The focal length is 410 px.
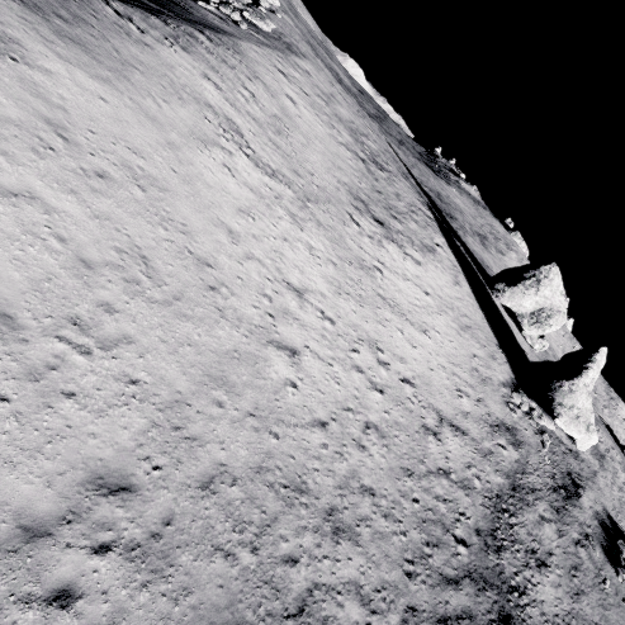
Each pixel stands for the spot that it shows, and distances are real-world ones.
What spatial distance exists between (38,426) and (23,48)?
10447mm

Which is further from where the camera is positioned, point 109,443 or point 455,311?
point 455,311

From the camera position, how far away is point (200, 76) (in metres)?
18.2

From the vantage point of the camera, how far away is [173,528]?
9.07 metres

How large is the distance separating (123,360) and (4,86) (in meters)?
7.61

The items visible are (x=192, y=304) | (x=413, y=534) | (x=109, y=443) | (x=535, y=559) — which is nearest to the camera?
(x=109, y=443)

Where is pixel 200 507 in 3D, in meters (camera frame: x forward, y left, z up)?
(9.84, 2.65, -4.61)

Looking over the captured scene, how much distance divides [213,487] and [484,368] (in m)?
23.2

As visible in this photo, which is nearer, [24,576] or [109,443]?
[24,576]

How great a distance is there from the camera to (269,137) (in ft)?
68.6

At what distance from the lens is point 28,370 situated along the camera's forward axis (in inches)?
315

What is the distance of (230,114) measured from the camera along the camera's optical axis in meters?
18.7

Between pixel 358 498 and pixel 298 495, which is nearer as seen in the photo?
pixel 298 495

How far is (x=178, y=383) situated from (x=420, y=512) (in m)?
11.5

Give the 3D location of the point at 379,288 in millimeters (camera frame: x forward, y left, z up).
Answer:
(23329, -3867, 1442)

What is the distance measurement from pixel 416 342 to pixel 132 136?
17.6 meters

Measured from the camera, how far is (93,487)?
8150 mm

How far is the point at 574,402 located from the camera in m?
29.9

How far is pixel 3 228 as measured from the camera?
8663mm

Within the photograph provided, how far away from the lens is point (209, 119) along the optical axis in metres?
17.2

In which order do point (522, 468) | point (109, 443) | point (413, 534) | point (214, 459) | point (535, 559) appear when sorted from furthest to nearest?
1. point (522, 468)
2. point (535, 559)
3. point (413, 534)
4. point (214, 459)
5. point (109, 443)

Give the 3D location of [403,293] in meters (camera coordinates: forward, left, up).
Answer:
(25.41, -5.71, 1.25)

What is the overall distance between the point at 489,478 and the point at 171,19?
28.3 m
